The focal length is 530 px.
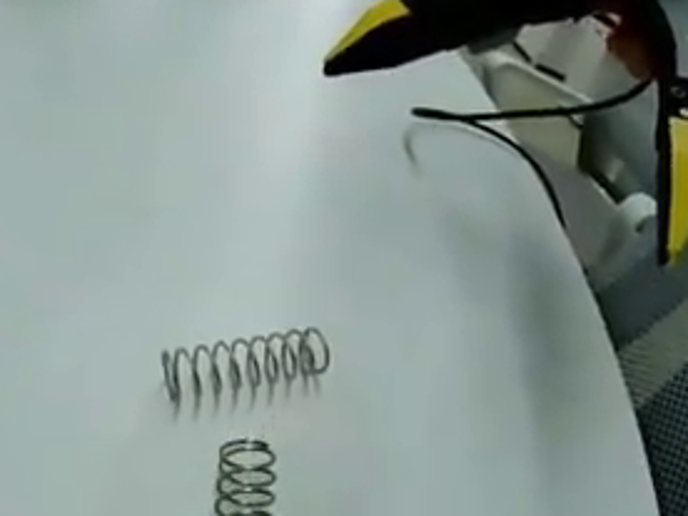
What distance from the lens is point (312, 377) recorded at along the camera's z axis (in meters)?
0.173

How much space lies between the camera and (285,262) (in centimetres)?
21.3

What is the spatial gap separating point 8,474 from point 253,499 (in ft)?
0.231

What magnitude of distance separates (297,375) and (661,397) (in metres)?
0.200

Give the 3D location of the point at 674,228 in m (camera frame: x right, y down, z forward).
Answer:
(0.094, -0.013, 0.129)

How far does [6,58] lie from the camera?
316mm

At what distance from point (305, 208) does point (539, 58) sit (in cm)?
481.9

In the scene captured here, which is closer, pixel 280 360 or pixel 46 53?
pixel 280 360

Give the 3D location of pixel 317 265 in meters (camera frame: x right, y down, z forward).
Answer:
(-0.011, 0.003, 0.217)

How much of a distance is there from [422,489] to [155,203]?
0.160 metres

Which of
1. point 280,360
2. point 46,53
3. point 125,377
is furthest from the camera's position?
point 46,53

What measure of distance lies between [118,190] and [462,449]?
0.589ft

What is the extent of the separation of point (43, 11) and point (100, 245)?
382 millimetres

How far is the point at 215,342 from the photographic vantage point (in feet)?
0.564

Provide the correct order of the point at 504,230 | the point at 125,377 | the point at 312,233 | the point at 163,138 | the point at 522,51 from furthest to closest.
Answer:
the point at 522,51 > the point at 504,230 > the point at 163,138 > the point at 312,233 > the point at 125,377

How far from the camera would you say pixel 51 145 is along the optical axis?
23.8 cm

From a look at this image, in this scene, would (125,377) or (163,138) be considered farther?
(163,138)

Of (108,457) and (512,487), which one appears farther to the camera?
(512,487)

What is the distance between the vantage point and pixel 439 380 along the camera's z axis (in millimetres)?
189

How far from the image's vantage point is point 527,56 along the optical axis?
14.905ft

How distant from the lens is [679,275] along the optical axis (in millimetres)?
249

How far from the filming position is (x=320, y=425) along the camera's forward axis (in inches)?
6.27

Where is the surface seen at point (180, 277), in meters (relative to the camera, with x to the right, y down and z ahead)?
(-0.061, 0.007, 0.190)
